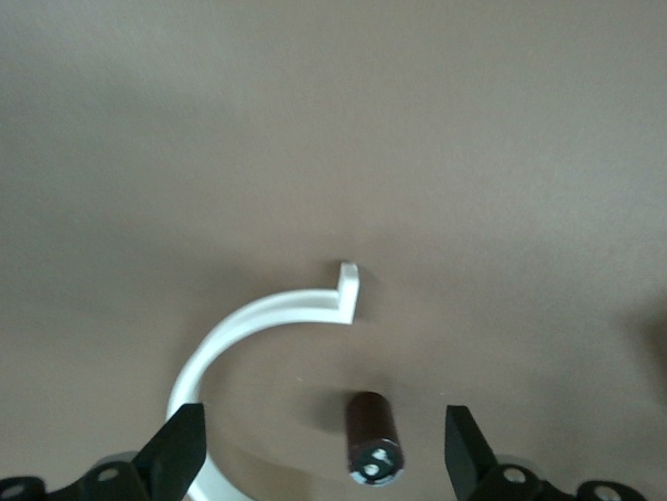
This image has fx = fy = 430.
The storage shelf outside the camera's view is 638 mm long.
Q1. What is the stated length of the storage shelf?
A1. The storage shelf is stated to be 638 mm long.

Q2. Operator check: the capacitor seen at [373, 439] left or right of TCP? Answer in a sentence.
A2. The answer is right.

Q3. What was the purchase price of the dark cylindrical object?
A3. The photo cannot show its price.

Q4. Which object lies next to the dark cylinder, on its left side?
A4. A white curved piece lies next to the dark cylinder on its left.

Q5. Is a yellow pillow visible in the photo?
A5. No, there is no yellow pillow in the photo.

